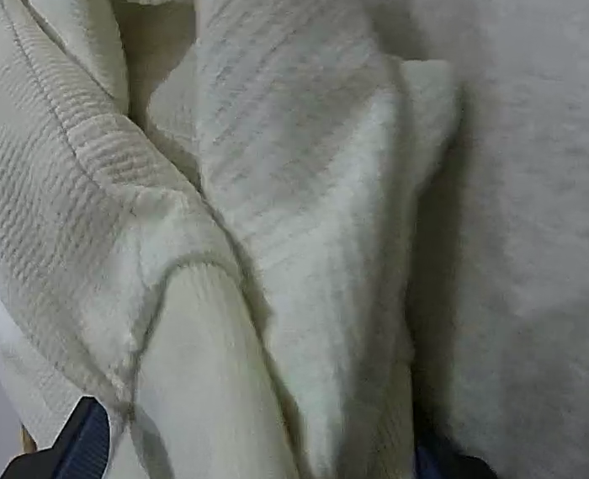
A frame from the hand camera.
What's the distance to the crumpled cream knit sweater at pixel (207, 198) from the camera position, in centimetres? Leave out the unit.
11.1
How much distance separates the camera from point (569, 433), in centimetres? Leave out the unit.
8.9
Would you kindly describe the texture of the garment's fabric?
The fabric has a ribbed knit texture with fine raised lines.
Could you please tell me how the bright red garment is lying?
It's crumpled, but cream or off-white, not red.
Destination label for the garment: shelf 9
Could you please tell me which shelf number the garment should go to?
The garment should go to shelf 9.
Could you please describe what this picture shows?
A pale, crumpled knit garment lies beside a plain greyish surface, with dark gripper tips at the bottom edge of the view.
